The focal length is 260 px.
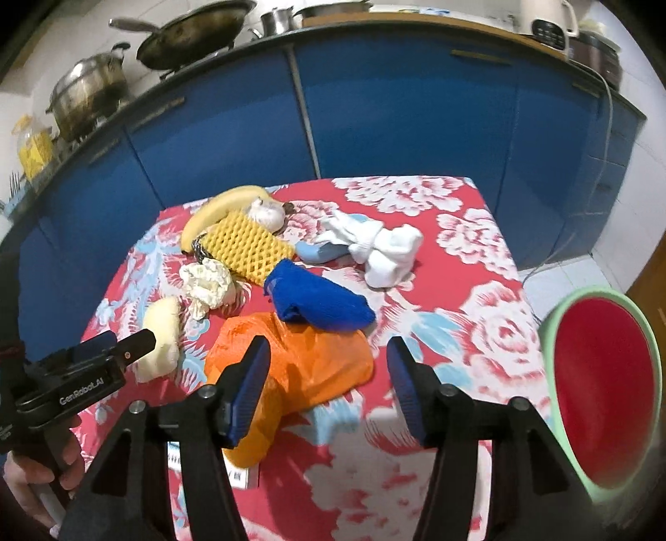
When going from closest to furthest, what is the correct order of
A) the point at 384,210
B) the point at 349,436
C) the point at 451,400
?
the point at 451,400, the point at 349,436, the point at 384,210

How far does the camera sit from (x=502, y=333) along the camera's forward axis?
0.170m

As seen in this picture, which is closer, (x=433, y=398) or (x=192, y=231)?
(x=433, y=398)

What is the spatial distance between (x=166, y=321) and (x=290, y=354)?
5.69 inches

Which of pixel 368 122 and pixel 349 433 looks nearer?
pixel 349 433

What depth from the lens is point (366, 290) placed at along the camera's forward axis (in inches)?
8.79

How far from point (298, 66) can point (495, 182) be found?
1.724 ft

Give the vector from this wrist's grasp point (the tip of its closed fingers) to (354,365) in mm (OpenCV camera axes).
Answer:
(14, 21, 27)

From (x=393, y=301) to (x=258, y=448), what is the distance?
0.153 meters

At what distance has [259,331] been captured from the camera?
173 millimetres

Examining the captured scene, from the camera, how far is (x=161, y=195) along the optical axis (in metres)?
0.490

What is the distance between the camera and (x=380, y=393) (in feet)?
0.533

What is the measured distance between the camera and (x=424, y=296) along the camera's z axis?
0.208 meters

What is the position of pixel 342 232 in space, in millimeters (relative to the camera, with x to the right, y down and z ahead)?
(9, -36, 212)

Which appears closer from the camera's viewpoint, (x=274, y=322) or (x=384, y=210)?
(x=274, y=322)

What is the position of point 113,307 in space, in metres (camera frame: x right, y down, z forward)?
(-0.320, 0.047, 0.272)

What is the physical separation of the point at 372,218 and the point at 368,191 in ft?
0.211

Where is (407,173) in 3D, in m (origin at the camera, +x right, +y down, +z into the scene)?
(0.167, -0.223, 0.511)

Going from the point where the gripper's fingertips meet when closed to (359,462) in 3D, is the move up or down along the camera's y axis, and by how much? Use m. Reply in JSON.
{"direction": "down", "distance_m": 0.084}

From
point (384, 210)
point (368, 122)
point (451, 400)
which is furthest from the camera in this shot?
point (368, 122)

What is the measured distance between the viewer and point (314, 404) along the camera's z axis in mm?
157

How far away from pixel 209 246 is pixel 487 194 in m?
0.637

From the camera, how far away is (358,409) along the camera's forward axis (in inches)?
6.20

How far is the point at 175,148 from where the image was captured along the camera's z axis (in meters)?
0.415

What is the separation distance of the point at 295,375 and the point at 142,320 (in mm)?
226

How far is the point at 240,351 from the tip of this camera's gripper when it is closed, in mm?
71

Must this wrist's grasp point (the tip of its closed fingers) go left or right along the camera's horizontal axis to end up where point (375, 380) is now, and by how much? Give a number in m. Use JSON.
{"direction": "right", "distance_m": 0.030}
